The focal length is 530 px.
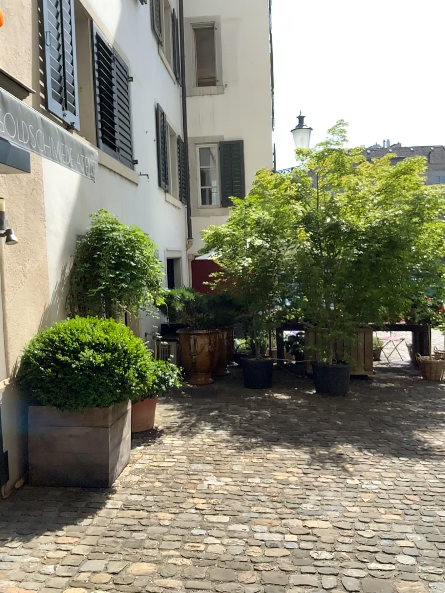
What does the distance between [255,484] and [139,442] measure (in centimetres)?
137

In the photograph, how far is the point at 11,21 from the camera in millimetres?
3716

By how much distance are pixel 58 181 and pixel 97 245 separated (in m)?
0.64

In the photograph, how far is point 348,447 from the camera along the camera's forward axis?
4.59m

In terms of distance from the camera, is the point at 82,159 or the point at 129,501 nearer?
the point at 82,159

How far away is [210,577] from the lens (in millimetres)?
2511

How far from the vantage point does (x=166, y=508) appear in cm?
324

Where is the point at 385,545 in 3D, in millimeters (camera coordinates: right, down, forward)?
(869, 1329, 2816)

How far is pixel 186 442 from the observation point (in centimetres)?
468

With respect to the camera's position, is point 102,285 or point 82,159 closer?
point 82,159

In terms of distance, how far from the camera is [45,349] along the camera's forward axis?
361 cm

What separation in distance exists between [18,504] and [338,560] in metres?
1.97

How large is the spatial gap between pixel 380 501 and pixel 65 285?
3049 millimetres

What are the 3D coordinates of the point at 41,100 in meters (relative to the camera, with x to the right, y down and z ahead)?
(-1.48, -1.60, 4.31)

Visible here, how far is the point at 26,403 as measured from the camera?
366 cm

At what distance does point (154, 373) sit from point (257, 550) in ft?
4.86

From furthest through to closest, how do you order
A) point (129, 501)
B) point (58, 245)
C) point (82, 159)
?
point (58, 245)
point (129, 501)
point (82, 159)

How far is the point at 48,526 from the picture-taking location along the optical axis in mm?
3016

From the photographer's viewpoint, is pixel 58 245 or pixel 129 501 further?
pixel 58 245

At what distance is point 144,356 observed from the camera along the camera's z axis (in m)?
3.88

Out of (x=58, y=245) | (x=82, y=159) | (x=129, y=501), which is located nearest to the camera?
(x=82, y=159)

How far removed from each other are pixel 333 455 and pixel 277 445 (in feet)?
1.73

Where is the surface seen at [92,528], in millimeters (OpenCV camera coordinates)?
(-730, 1305, 2983)
